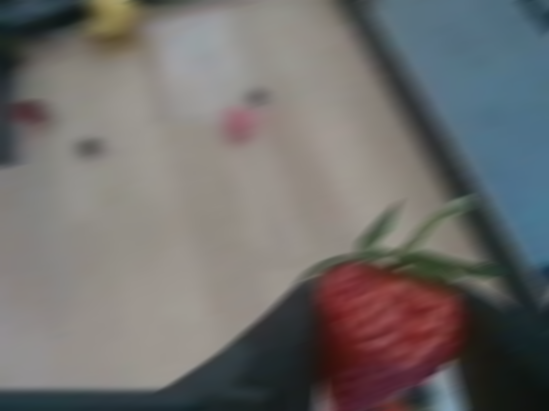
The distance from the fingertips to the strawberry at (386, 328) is two centimetres.
